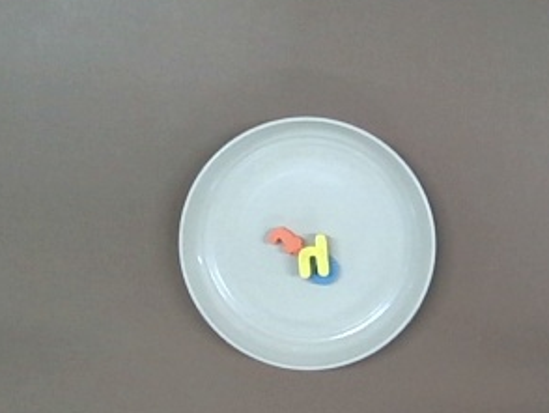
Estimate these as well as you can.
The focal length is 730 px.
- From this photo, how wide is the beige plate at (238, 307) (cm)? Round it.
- about 20 centimetres
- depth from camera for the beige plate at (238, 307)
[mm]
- about 584 millimetres
